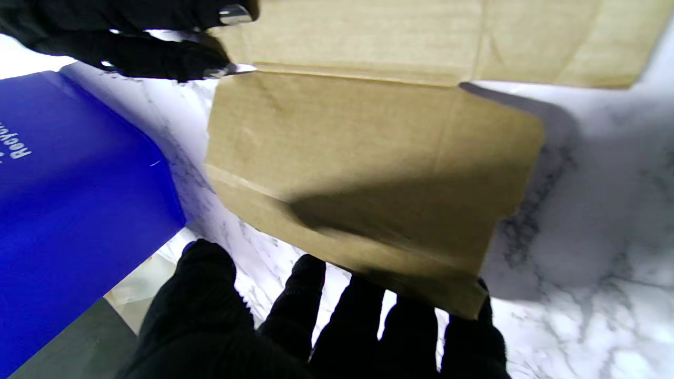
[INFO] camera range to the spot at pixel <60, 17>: 0.11 metres
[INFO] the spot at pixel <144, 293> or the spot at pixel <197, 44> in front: the spot at pixel <197, 44>
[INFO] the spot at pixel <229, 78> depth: 0.14 metres
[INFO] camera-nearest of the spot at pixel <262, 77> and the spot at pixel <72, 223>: the spot at pixel <262, 77>
